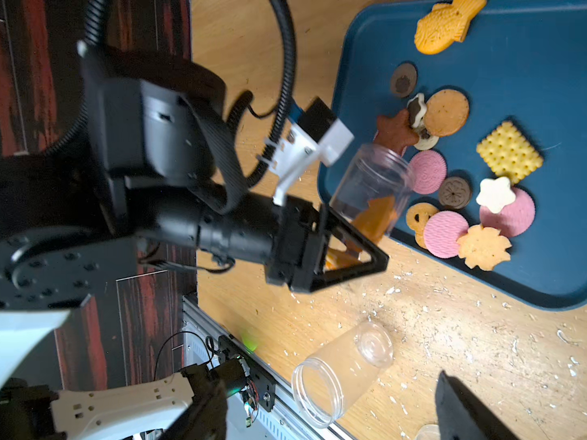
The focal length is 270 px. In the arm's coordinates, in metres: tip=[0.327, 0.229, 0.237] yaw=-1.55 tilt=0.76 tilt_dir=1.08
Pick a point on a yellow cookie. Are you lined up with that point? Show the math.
Yellow cookie: at (483, 244)
Going straight down, the gripper lands at: (477, 273)
Error right in the image ≈ 0.006 m
Error up in the image ≈ 0.029 m
Image right, in the arm's axes = (cos(yaw), sin(yaw)) = (cos(-1.55), sin(-1.55)) = (0.021, -1.000)
Image up, in the arm's axes = (-sin(yaw), cos(yaw)) = (1.000, 0.021)
Move = error right * image right + error up * image up = 0.006 * (0.021, -1.000) + 0.029 * (1.000, 0.021) = (0.029, -0.005) m
Target = tip + move = (0.327, 0.229) + (0.029, -0.005) = (0.356, 0.224) m
Length of the move = sqrt(0.029^2 + (-0.005)^2) = 0.029 m
Lined up (within 0.02 m)? 0.029 >= 0.02, so no
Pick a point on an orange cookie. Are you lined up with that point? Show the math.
Orange cookie: at (445, 118)
Going straight down, the gripper lands at: (477, 273)
Error right in the image ≈ -0.034 m
Error up in the image ≈ 0.141 m
Image right, in the arm's axes = (cos(yaw), sin(yaw)) = (cos(-1.55), sin(-1.55)) = (0.021, -1.000)
Image up, in the arm's axes = (-sin(yaw), cos(yaw)) = (1.000, 0.021)
Move = error right * image right + error up * image up = -0.034 * (0.021, -1.000) + 0.141 * (1.000, 0.021) = (0.140, 0.037) m
Target = tip + move = (0.327, 0.229) + (0.140, 0.037) = (0.467, 0.266) m
Length of the move = sqrt(0.140^2 + 0.037^2) = 0.145 m
Lined up (within 0.02 m)? 0.145 >= 0.02, so no
